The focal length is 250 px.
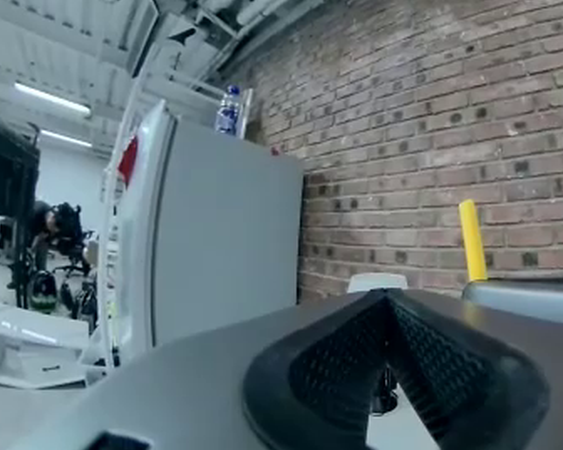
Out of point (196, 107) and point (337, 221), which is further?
point (196, 107)

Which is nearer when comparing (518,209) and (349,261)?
(518,209)

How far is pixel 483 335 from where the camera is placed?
0.182ft

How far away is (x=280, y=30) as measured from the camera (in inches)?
56.89

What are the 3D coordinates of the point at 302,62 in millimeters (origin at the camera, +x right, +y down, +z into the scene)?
(59, -847, 1187)

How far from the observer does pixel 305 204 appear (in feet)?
3.485

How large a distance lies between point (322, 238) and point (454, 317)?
35.76 inches

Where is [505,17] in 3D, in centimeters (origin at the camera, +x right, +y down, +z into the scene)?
(62.3, -61.6, 38.4)

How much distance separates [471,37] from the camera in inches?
19.07

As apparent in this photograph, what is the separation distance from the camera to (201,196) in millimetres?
760

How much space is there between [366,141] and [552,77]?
2.066 feet

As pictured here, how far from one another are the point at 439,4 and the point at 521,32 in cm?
35.7

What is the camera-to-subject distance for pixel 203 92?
4.508 feet

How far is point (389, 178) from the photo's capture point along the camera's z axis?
29.16 inches

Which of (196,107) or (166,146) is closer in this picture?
(166,146)

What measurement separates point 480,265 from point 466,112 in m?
0.664

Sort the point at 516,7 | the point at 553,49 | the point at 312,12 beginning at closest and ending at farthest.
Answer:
the point at 553,49
the point at 516,7
the point at 312,12

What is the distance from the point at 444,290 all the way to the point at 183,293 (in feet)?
2.304

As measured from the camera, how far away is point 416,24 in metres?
0.644

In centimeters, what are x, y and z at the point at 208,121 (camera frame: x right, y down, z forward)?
(-47.4, -60.8, 154.2)

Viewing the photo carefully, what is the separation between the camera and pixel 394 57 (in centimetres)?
72.5

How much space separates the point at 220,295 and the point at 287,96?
100.0cm

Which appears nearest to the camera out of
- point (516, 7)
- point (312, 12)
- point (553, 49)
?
point (553, 49)
